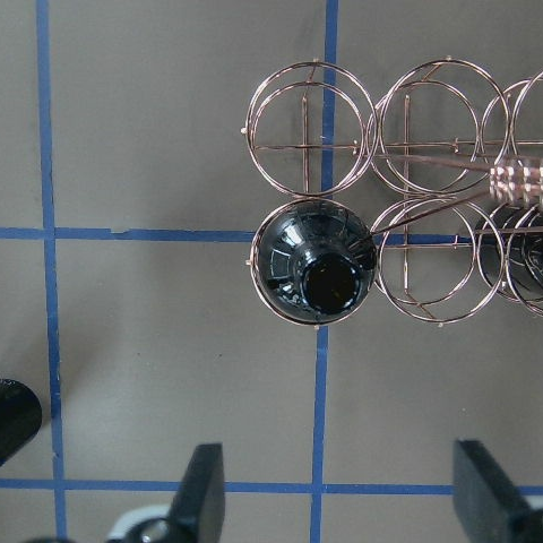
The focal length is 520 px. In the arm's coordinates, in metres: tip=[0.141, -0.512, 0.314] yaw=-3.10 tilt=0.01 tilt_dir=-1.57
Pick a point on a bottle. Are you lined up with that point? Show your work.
Bottle: at (324, 251)
Where the gripper would land: (311, 305)
Error right in the image ≈ 0.000 m
Error up in the image ≈ 0.062 m
Image right, in the arm's axes = (cos(yaw), sin(yaw)) = (cos(-3.10), sin(-3.10)) = (-0.999, -0.042)
Image up, in the arm's axes = (-sin(yaw), cos(yaw)) = (0.042, -0.999)
Move = error right × image right + error up × image up = 0.000 × (-0.999, -0.042) + 0.062 × (0.042, -0.999) = (0.003, -0.062) m
Goal = tip + move = (0.141, -0.512) + (0.003, -0.062) = (0.144, -0.574) m
Length of the move = √(0.003² + (-0.062)²) = 0.062 m
Lined up (within 0.02 m)? 0.062 ≥ 0.02, so no
